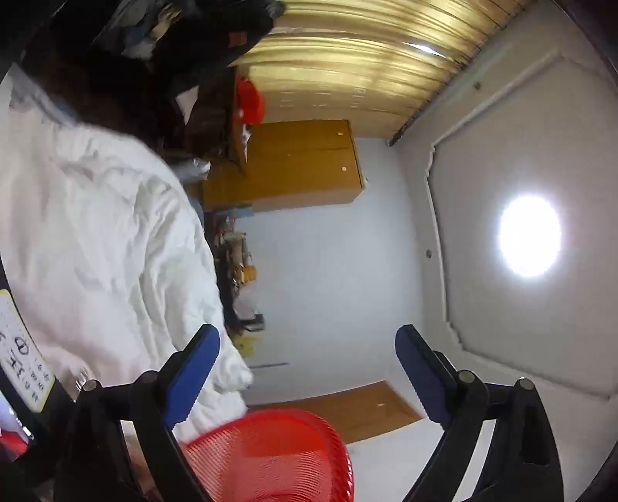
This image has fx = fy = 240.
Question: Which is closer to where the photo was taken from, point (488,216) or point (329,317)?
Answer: point (488,216)

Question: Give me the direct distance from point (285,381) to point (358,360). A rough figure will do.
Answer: 94 cm

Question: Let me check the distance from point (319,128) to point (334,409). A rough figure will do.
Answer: 314 cm

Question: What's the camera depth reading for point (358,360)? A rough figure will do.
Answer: 273 cm

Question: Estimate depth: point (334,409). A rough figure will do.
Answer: 233 cm

